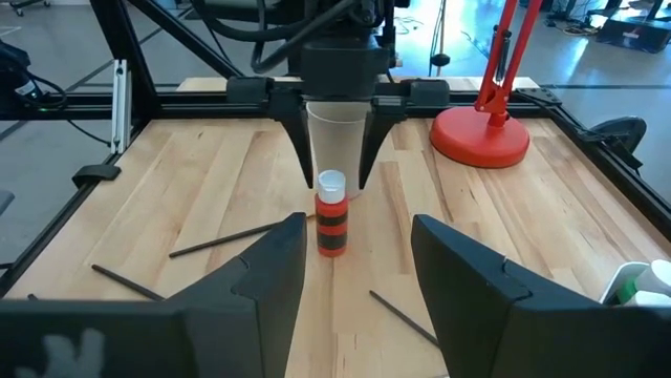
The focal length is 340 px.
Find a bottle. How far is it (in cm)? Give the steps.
Location: (331, 204)
Endpoints: (316, 213), (347, 213)
Size in pixels = 347 - 316 = 31 px
True size: about 3.1 cm
Depth = focal length * true size / size in pixels = 340 * 3.1 / 31 = 34.0 cm
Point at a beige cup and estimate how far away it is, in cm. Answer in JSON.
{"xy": [337, 119], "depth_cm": 35.3}
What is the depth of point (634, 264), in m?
0.261
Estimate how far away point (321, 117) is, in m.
0.360
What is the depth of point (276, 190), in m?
0.461
